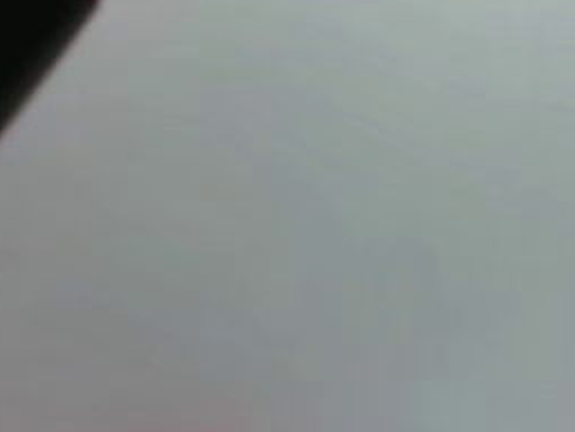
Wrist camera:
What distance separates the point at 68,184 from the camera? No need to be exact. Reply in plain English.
Looks like 23 cm.
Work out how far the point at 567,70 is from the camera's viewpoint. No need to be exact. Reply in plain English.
That's 24 cm.
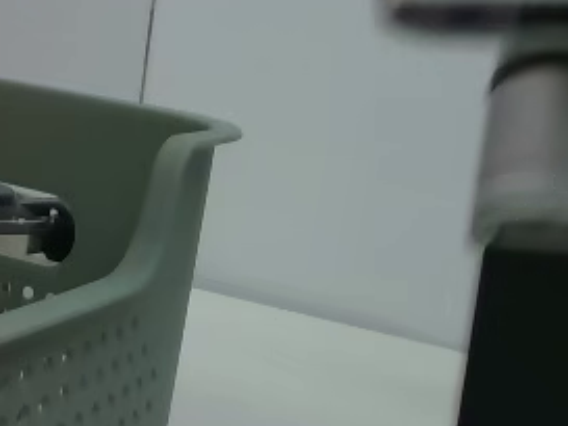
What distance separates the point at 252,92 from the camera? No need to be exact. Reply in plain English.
Looks like 96 cm.
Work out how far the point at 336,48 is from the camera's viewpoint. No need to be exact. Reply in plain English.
That's 93 cm.
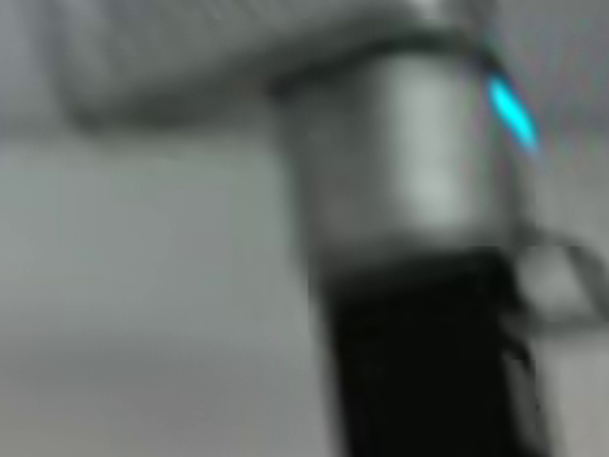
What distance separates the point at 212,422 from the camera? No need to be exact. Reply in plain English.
Looks like 64 cm.
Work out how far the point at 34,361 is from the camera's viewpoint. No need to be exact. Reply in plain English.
That's 68 cm.
